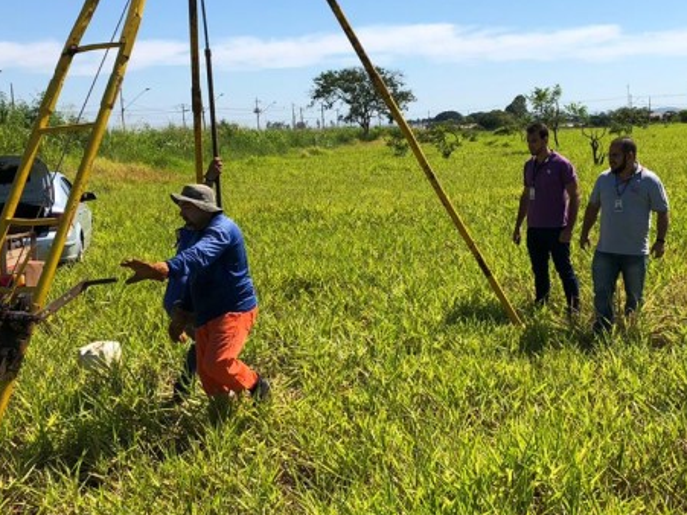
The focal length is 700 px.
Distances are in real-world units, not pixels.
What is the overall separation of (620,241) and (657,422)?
5.97 feet

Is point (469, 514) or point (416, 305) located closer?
point (469, 514)

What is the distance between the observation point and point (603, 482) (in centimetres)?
312

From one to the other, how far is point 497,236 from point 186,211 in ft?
20.0

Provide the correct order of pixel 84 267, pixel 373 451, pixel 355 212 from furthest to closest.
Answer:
pixel 355 212, pixel 84 267, pixel 373 451

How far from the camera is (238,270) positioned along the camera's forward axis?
13.5ft

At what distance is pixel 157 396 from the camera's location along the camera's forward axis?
4.42 meters

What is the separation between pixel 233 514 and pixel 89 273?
574 cm

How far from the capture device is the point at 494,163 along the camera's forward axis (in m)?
26.4

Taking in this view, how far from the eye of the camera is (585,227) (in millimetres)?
5570

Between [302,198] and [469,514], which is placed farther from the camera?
[302,198]

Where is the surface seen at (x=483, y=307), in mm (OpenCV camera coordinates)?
(1240, 436, 6067)

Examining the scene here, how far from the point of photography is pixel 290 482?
3526 mm

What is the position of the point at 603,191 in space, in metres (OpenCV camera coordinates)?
(1.99, -0.51, 5.18)

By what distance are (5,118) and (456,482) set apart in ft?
97.1

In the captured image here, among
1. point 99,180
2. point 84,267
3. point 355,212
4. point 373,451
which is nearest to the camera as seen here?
point 373,451

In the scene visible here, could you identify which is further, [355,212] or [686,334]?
[355,212]

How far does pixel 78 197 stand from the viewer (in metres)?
3.38

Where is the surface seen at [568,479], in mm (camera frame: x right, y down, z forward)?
(998, 980, 3015)

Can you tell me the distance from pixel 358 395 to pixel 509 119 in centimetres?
5408

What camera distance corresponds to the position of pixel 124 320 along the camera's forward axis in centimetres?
626

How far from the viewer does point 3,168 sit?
27.4 ft

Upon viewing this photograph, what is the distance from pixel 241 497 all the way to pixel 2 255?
9.96ft
